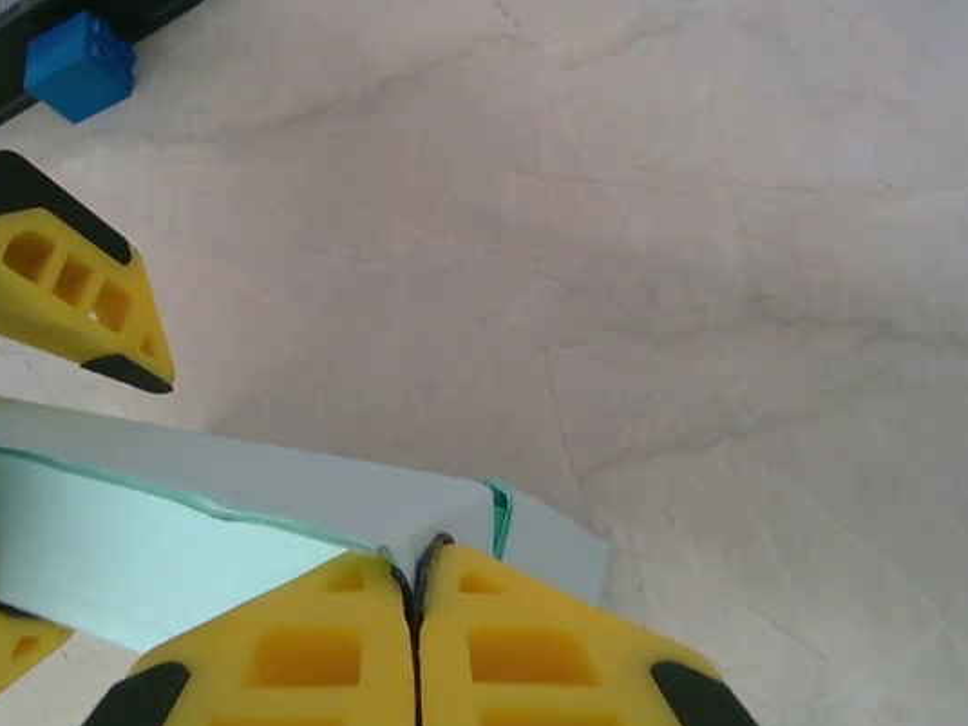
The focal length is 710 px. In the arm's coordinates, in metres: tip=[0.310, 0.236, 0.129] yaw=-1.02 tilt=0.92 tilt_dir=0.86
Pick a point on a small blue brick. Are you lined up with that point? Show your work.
Small blue brick: at (78, 64)
Going straight down, the gripper lands at: (581, 605)
Error right in the picture: about -0.206 m
Error up in the picture: about 0.242 m
Picture right, in the arm's axes = (cos(yaw), sin(yaw)) = (cos(-1.02), sin(-1.02)) = (0.523, -0.852)
Picture up, in the arm's axes = (-sin(yaw), cos(yaw)) = (0.852, 0.523)
Move = error right * picture right + error up * picture up = -0.206 * (0.523, -0.852) + 0.242 * (0.852, 0.523) = (0.098, 0.302) m
Goal = tip + move = (0.310, 0.236) + (0.098, 0.302) = (0.408, 0.538) m
Distance to move = sqrt(0.098^2 + 0.302^2) = 0.318 m
Lined up (within 0.02 m)? 0.318 >= 0.02, so no
